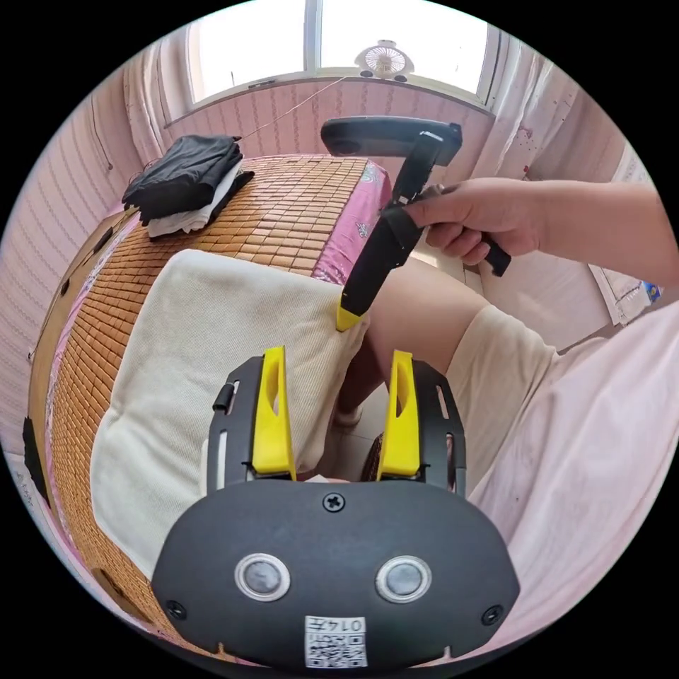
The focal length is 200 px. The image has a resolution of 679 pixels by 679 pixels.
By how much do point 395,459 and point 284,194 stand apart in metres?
0.603

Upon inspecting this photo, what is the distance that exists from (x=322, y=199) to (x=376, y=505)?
55.7 cm

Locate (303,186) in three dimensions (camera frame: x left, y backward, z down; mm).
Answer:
(111, -450, -451)

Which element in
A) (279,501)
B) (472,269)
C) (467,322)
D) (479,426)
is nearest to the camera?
(279,501)

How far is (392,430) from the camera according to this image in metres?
0.072

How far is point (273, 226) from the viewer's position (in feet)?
1.218

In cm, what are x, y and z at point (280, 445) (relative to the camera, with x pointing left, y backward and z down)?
(2.3, -6.6, 3.7)

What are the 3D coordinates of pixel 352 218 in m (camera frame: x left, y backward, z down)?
(-0.023, -0.399, -0.288)

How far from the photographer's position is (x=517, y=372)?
0.463 feet

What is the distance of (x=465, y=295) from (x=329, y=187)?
47.1cm

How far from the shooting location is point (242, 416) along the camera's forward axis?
0.242 ft

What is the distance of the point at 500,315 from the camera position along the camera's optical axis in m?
0.189

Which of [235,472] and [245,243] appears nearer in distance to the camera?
[235,472]

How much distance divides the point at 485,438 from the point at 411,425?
12.8cm

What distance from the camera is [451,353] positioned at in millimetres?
197

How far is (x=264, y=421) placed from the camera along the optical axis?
0.240 feet

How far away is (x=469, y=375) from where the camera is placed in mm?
174

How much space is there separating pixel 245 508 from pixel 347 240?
427 mm

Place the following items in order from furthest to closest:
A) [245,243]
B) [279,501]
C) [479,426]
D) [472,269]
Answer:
[472,269] → [245,243] → [479,426] → [279,501]

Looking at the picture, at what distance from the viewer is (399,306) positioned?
0.247m

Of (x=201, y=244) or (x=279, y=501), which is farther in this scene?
(x=201, y=244)

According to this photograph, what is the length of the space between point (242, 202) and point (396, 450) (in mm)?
631

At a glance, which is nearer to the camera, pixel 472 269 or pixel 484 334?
pixel 484 334
